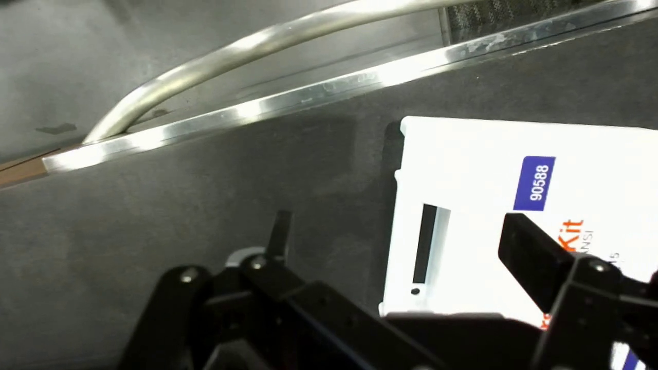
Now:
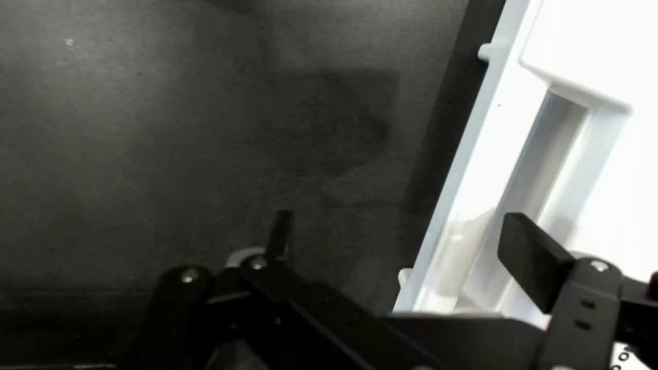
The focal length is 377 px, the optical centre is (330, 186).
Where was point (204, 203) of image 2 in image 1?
hidden
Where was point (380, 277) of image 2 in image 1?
[369, 312]
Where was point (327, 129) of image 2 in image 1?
[318, 230]
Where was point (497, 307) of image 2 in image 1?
hidden
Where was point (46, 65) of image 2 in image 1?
[158, 223]
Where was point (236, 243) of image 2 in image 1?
hidden
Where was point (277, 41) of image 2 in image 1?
[280, 189]
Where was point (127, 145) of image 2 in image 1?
[205, 258]
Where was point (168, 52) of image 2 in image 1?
[222, 205]
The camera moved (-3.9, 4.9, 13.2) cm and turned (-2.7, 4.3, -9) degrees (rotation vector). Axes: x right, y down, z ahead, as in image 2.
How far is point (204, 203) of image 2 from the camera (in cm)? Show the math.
In image 1: hidden, so can't triangulate
Depth: about 20.7 cm
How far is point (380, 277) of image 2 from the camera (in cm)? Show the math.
In image 1: (369, 312)
Lens distortion: small
Without the rotation = (369, 312) rotated by (2.7, -4.3, 9) degrees = (322, 295)
Shift in x = 322 - 380 = -58 px
Pixels from centre = 322 - 330 = -8 px
Depth = (focal length * move right - pixels from centre * move ahead) / shift = (377 * (-3.9) - (-8) * 13.2) / (-58) = (-1470.3 - (-105.6)) / (-58) = -1364.7 / (-58) = 23.5 cm
